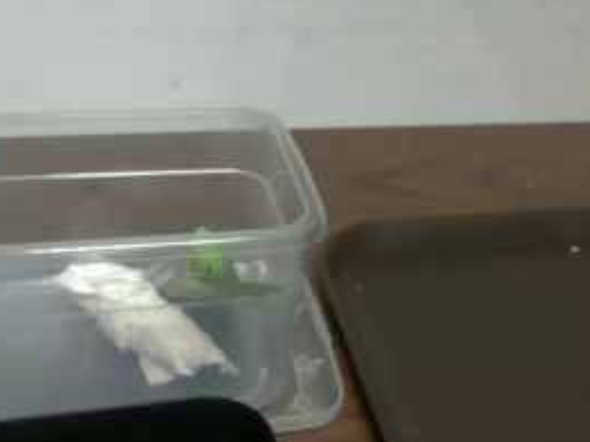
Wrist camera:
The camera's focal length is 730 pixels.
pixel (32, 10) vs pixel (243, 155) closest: pixel (243, 155)
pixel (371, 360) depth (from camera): 36 cm
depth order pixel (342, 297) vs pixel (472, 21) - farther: pixel (472, 21)
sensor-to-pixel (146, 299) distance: 28 cm
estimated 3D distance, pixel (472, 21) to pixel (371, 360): 35 cm
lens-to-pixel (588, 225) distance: 48 cm
